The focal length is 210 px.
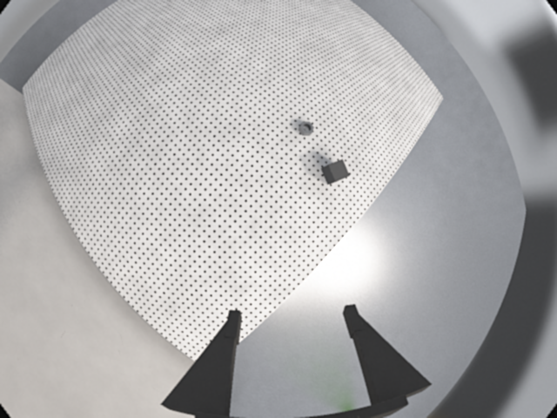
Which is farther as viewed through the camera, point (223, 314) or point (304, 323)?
point (304, 323)

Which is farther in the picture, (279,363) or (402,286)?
(402,286)

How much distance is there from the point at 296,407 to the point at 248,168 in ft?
6.34

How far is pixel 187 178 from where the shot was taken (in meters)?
0.34

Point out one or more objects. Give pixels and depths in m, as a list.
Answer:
- nut [308,126]: 0.392 m
- cube [335,171]: 0.367 m

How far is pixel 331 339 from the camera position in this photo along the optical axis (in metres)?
1.29

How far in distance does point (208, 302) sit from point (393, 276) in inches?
60.20

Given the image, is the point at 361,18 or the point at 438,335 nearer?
the point at 361,18

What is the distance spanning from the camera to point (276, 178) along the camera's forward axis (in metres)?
0.38

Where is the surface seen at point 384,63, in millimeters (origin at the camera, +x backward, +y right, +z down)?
(-463, 311, -429)

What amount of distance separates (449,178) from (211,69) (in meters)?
2.27

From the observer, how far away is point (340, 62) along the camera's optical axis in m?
0.43

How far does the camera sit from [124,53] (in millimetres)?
312

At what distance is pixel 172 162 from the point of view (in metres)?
0.34

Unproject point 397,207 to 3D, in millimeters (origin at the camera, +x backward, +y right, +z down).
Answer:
(-1445, 911, -10)

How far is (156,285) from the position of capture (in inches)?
12.73

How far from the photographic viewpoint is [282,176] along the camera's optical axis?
382 mm

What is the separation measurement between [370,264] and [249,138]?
133.3 cm
